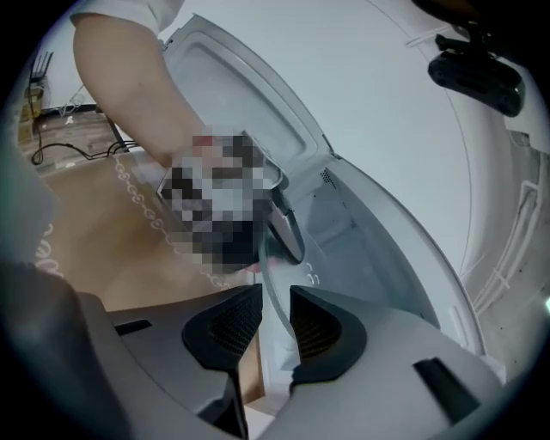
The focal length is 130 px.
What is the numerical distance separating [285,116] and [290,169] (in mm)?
92

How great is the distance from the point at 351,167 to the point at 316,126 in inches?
3.40

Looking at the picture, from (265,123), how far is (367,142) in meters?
0.473

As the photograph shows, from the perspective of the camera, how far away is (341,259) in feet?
1.156

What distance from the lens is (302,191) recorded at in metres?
0.262

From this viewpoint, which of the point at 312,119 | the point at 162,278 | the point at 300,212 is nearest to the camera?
the point at 162,278

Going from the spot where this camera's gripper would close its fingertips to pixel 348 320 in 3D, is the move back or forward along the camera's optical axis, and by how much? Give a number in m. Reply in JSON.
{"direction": "back", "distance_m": 0.057}

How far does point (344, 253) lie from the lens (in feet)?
1.160

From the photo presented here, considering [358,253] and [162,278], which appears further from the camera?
[358,253]

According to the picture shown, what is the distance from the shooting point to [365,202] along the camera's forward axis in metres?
0.139

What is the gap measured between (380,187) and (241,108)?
0.223m

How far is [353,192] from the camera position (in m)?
0.158

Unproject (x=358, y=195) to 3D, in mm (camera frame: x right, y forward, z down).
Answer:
(108, 150, -32)

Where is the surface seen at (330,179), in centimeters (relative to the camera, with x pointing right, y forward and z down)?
(11.0, 24.1, -8.1)

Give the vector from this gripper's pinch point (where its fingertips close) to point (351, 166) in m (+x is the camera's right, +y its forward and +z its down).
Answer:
(0.126, 0.072, -0.137)

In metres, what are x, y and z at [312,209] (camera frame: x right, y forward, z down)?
(0.092, 0.314, -0.027)

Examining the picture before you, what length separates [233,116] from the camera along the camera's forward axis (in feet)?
0.541

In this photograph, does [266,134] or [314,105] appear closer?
[266,134]

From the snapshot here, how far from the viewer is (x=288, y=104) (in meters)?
0.156

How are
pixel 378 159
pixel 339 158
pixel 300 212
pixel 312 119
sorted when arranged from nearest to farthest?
1. pixel 312 119
2. pixel 339 158
3. pixel 300 212
4. pixel 378 159

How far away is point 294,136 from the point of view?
0.192 metres

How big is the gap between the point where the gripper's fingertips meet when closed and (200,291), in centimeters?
10.1

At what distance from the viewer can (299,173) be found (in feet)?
0.776

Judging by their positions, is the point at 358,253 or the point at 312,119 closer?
the point at 312,119

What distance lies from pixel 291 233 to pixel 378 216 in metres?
0.100

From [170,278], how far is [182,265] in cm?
2.2

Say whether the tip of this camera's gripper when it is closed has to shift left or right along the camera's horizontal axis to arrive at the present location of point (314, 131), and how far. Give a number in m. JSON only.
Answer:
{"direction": "right", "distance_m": 0.071}
